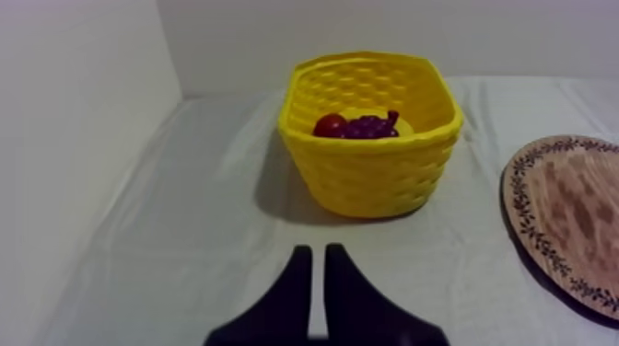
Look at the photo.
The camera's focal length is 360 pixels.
What would you say the width of the yellow basket seen at (367, 179) is? Give it in inches. Reply in plain English. It measures about 6.9 in.
What's the depth of the short stem seen at (394, 116) in this frame? Give it in inches. Reply in plain English. Its depth is about 18.3 in.
Which one is less deep in the scene, the yellow basket seen at (367, 179) or the small red fruit seen at (329, 125)? Reply in plain English. The yellow basket sits closer.
Estimate depth: the cloth seen at (184, 230). Give it in inches. Reply in plain English. Close to 16.5 in.
